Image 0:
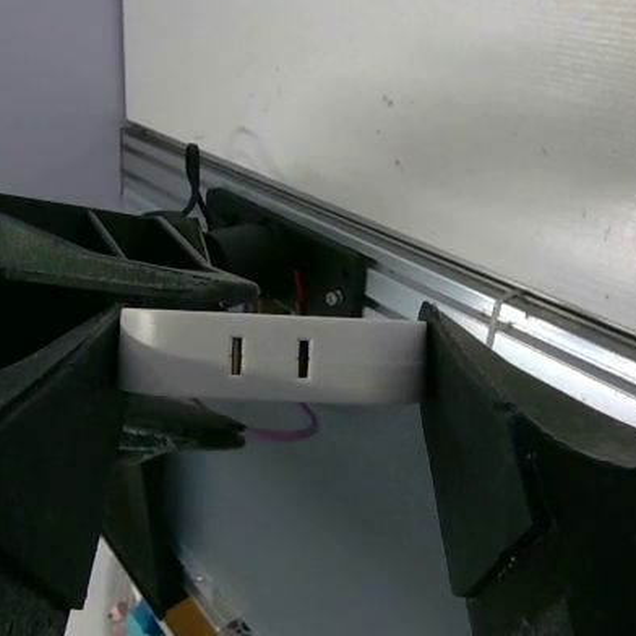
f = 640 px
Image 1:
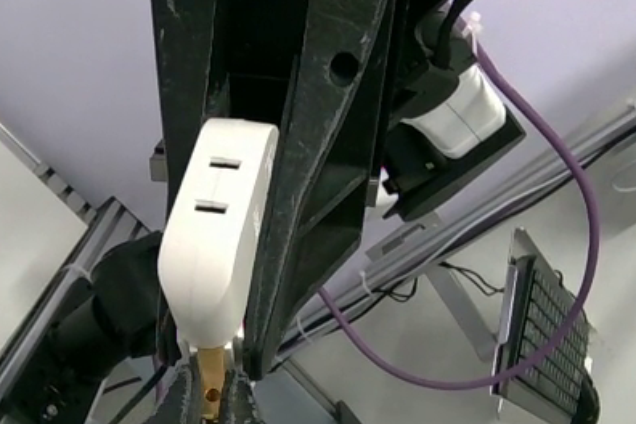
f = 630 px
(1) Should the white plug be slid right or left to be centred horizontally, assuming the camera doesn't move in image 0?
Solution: Right.
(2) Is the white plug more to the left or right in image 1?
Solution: Left.
